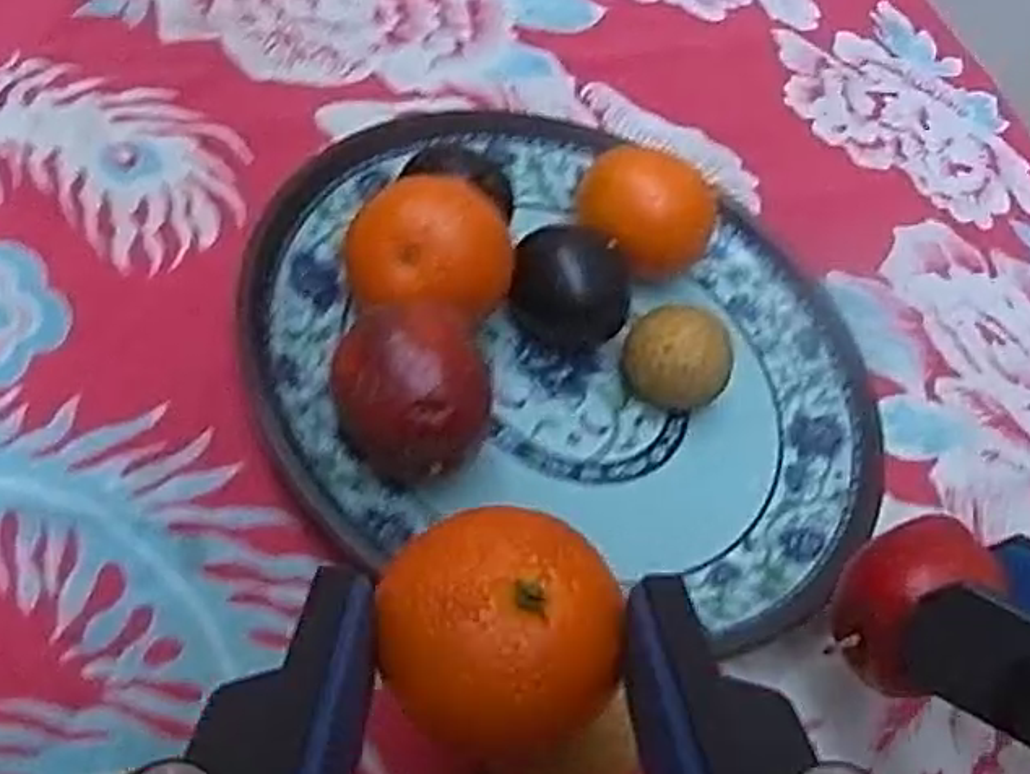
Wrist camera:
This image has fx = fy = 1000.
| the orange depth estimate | 12 cm. |
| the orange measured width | 3 cm. |
